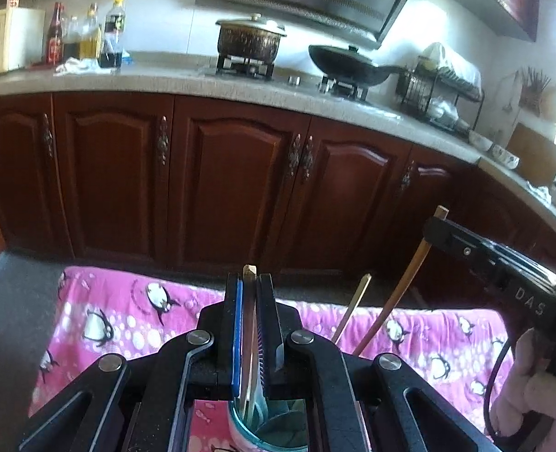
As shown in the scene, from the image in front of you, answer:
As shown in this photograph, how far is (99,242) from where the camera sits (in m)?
0.926

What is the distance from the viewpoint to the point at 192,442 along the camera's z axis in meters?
0.259

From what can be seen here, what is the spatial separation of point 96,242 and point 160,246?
262 millimetres

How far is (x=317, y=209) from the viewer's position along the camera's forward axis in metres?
0.999

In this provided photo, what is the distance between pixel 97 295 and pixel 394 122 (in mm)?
919

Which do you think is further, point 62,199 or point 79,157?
point 62,199

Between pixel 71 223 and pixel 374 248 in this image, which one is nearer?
pixel 71 223

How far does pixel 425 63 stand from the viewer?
1133mm

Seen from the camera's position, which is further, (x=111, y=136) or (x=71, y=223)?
(x=71, y=223)

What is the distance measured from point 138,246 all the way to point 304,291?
71.8cm

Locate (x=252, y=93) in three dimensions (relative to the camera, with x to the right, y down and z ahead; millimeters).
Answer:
(-63, -360, 713)

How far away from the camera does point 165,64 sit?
0.876 meters

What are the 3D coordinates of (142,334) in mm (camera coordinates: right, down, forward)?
(-181, 151, 338)

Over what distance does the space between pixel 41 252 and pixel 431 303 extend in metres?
1.816

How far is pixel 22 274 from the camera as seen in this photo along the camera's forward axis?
0.828m

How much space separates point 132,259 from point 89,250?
187mm

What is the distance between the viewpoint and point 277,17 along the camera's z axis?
1034mm

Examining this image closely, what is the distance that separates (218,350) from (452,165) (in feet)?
3.961

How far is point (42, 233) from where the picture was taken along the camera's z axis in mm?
842

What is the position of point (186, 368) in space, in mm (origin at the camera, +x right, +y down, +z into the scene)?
(-23, 38, 65)

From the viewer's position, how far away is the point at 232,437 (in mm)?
272

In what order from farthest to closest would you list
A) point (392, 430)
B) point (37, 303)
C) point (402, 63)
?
point (402, 63) → point (37, 303) → point (392, 430)

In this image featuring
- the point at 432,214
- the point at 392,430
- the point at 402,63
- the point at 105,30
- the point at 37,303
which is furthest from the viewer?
the point at 402,63
